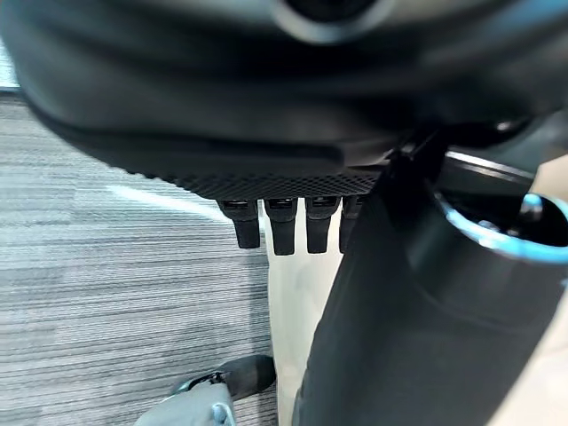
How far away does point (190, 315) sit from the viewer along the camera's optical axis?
563 mm

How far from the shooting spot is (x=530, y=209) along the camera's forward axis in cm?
6.1

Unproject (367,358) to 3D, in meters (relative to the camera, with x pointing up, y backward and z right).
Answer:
(-0.037, -0.074, 0.019)

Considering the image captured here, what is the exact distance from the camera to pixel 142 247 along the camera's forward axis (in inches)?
22.40

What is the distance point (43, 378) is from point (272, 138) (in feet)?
2.228

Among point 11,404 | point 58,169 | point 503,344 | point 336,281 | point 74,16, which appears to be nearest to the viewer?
point 74,16

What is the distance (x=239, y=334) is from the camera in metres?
0.585

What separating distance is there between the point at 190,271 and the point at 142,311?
0.115 metres

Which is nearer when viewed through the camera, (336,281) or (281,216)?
(336,281)

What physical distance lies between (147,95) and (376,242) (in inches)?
2.42

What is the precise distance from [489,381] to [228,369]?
0.586m

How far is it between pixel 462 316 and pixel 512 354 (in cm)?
1.7

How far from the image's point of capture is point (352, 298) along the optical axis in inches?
3.11

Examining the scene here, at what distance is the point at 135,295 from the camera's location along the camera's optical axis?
1.784ft

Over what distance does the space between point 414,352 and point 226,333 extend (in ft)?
1.896

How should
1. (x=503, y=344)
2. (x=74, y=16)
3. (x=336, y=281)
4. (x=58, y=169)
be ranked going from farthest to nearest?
(x=58, y=169) > (x=336, y=281) > (x=503, y=344) > (x=74, y=16)

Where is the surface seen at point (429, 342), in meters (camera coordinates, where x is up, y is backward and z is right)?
(-0.029, -0.065, 0.032)

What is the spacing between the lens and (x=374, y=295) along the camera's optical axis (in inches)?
2.80

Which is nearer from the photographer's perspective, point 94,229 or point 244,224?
point 244,224

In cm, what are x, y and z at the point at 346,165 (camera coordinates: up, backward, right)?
(1.5, -7.0, 1.3)

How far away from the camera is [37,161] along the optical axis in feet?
1.815

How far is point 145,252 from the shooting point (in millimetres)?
568

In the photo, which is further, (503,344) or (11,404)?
(11,404)
